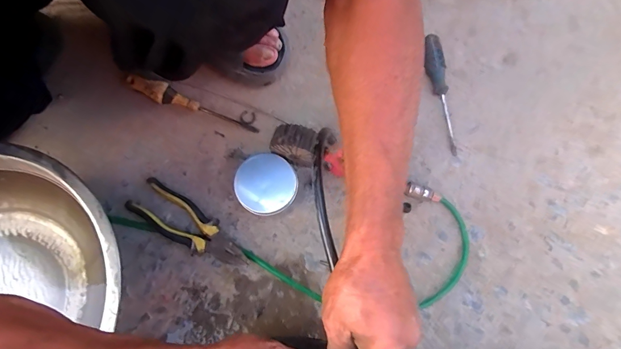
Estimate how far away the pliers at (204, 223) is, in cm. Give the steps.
Edges: (148, 183), (244, 255)
True size across the line of sight ≈ 16.9 cm
Size in the image = √((244 - 148)² + (255 - 183)²) = 120 px
Focal length ≈ 350 px
Depth = focal length · true size / size in the image = 350 · 16.9 / 120 = 49.3 cm
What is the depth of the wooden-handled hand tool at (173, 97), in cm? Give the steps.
Edges: (125, 81), (253, 120)
True size across the line of sight ≈ 20.1 cm
Size in the image = √((253 - 125)² + (120 - 81)²) = 134 px
Depth = focal length · true size / size in the image = 350 · 20.1 / 134 = 52.5 cm
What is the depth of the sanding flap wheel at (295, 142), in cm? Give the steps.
Edges: (270, 139), (314, 153)
True size across the line of sight ≈ 6.1 cm
Size in the image = √((314 - 270)² + (153 - 139)²) = 46 px
Depth = focal length · true size / size in the image = 350 · 6.1 / 46 = 46.4 cm
